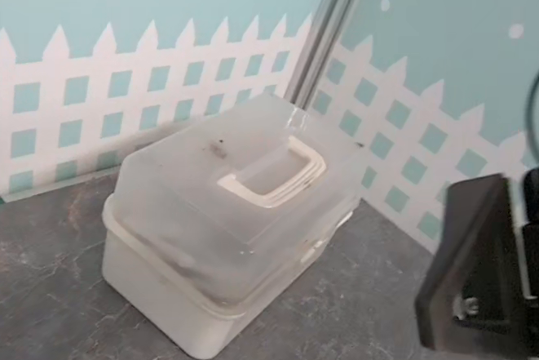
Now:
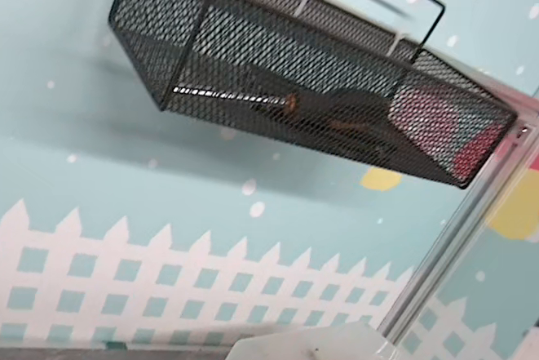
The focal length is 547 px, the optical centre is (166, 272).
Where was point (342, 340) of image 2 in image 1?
[248, 120]
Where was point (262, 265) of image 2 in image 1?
[139, 56]
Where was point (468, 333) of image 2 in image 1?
[379, 75]
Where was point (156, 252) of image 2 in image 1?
[1, 72]
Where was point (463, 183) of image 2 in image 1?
out of view
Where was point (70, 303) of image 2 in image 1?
out of view
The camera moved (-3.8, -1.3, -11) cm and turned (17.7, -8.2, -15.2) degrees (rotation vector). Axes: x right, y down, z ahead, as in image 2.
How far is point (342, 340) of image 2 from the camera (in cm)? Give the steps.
Match in image 1: (248, 120)
Lens distortion: small, but non-square pixels can throw off triangulation
Estimated depth ≈ 65.1 cm
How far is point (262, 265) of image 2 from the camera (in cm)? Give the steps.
Match in image 1: (139, 56)
Lens distortion: small, but non-square pixels can throw off triangulation
Estimated depth ≈ 77.7 cm
